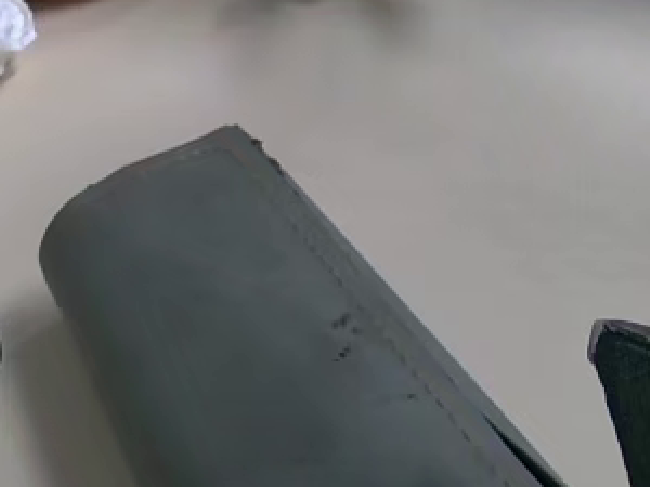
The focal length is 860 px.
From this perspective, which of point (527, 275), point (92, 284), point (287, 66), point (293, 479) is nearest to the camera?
point (293, 479)

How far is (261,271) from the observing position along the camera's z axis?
16.0cm

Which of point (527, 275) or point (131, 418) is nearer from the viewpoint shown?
point (131, 418)

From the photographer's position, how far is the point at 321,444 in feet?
0.426

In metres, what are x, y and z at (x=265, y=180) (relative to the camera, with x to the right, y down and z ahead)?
(-0.013, -0.013, 0.182)

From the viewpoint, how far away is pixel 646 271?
218 millimetres

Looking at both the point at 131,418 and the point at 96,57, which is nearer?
the point at 131,418

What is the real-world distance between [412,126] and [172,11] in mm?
115

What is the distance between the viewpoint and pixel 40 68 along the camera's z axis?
28.7 cm

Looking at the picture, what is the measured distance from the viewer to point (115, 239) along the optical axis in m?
0.171

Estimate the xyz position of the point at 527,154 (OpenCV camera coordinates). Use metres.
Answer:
(0.058, -0.026, 0.258)

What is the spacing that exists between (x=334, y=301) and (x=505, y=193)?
0.102 meters

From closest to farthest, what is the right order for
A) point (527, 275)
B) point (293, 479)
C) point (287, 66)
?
point (293, 479) → point (527, 275) → point (287, 66)

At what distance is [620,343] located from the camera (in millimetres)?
103

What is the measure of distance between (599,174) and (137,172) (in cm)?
13.5

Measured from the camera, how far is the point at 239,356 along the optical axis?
0.474ft

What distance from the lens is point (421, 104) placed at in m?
0.278

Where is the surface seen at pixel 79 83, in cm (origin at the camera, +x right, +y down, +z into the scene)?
(-8.2, -5.4, 28.0)

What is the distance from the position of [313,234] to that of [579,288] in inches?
2.99

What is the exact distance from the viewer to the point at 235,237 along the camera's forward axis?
0.168 m

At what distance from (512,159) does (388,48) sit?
74mm
